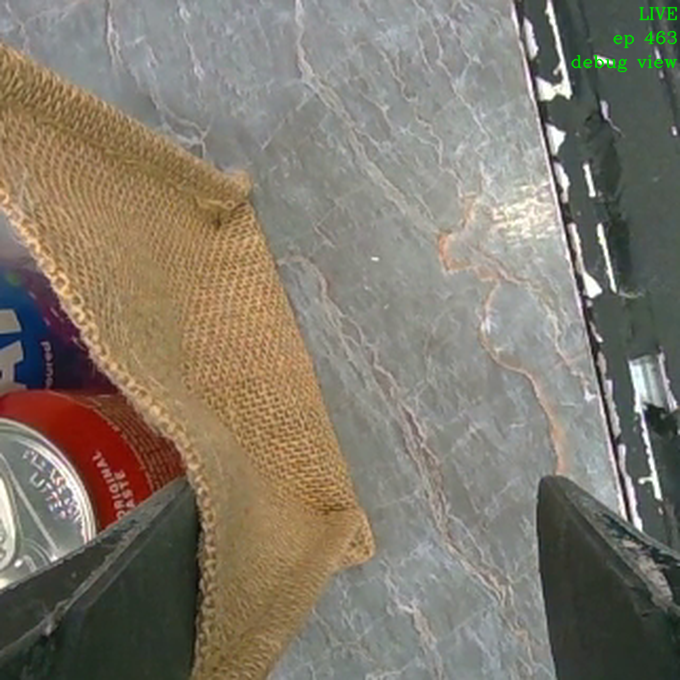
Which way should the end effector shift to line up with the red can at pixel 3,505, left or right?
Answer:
left
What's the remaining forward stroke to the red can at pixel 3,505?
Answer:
1.4 cm
